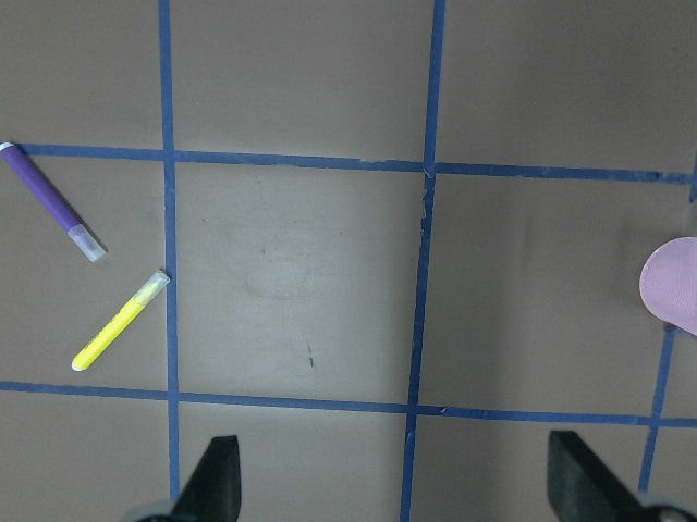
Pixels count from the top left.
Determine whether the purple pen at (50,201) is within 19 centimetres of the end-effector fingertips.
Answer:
No
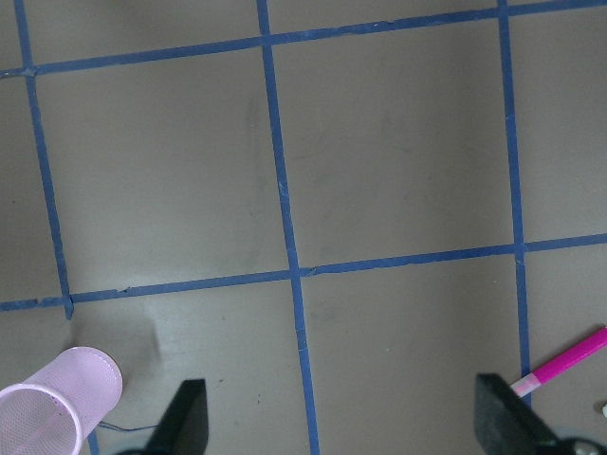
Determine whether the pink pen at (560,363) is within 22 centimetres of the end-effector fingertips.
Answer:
No
